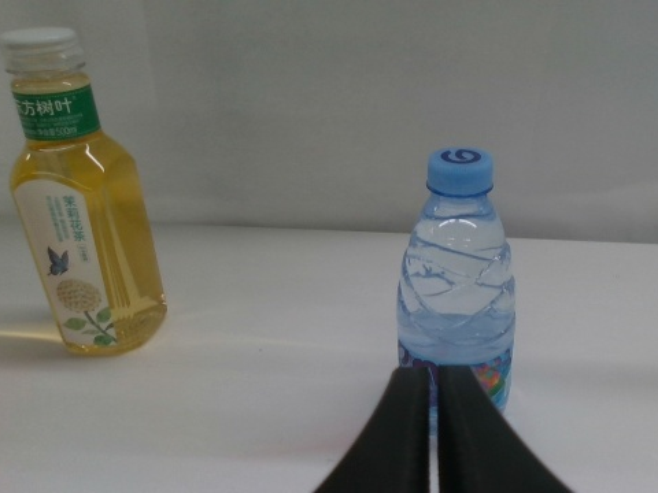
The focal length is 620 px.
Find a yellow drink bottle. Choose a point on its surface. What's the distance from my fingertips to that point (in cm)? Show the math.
Where the fingertips would meet: at (441, 416), depth ≈ 11.9 cm
Yellow drink bottle: at (85, 206), depth ≈ 36.7 cm
Forward = object depth − fingertip depth = 36.7 − 11.9 = 24.8 cm
Right of the fingertips ≈ -19.4 cm
Down from the fingertips ≈ -5.8 cm
Distance = √(forward² + right² + down²) = √(24.8² + (-19.4)² + (-5.8)²) = 32.0 cm
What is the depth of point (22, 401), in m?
0.383
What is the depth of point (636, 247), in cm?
57.1
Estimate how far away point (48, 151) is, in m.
0.359
